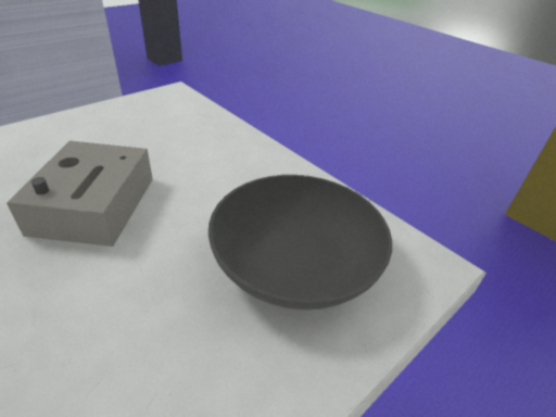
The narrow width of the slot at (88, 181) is 1 centimetre.
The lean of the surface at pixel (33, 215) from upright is 0°.
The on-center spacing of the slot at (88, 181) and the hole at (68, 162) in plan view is 4 centimetres.
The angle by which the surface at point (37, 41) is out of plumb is 0°.
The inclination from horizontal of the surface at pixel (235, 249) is 36°.
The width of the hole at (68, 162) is 2 centimetres.
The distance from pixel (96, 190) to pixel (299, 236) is 18 centimetres.
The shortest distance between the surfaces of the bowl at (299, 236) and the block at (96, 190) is 9 centimetres.
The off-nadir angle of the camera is 50°.
